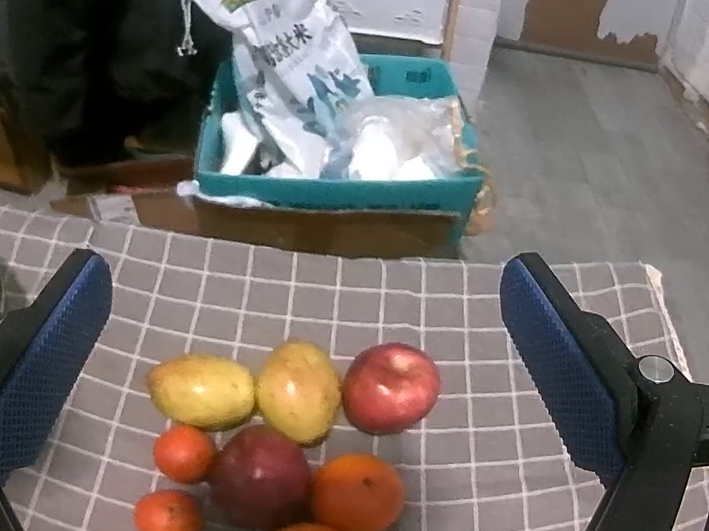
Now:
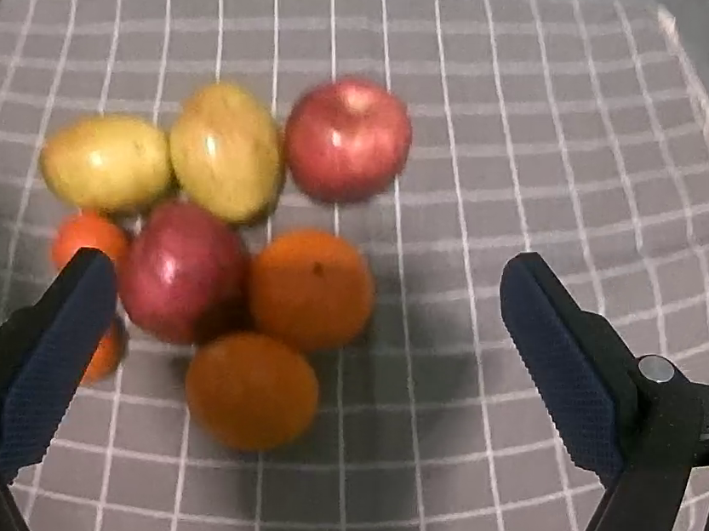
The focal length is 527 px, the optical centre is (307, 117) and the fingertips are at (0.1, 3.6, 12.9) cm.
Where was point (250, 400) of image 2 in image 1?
out of view
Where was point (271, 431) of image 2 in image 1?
out of view
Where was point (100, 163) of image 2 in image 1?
[202, 393]
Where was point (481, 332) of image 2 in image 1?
[480, 527]
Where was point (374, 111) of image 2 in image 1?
[414, 370]
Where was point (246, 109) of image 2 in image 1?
[321, 367]
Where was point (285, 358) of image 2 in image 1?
out of view
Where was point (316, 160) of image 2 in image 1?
[369, 405]
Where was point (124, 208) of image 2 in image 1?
[215, 425]
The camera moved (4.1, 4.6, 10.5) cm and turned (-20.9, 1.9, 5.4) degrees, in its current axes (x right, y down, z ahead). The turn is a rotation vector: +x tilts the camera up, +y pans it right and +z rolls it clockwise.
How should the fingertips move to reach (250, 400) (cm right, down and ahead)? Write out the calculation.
Same point in image 1: out of view, so can't triangulate
Depth by eye ≈ 20.4 cm
Right of the camera ≈ -2.5 cm
Down from the camera ≈ 12.3 cm
From the fingertips = (right, down, depth) - fingertips = (-2.5, 12.3, 20.4) - (0.1, 3.6, 12.9) = (-2.6, 8.7, 7.5) cm
Between the fingers? no
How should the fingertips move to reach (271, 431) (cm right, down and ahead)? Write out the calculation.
Same point in image 1: out of view, so can't triangulate
Depth by eye ≈ 20.1 cm
Right of the camera ≈ -1.5 cm
Down from the camera ≈ 13.7 cm
From the fingertips = (right, down, depth) - fingertips = (-1.5, 13.7, 20.1) - (0.1, 3.6, 12.9) = (-1.6, 10.1, 7.2) cm
Between the fingers? no
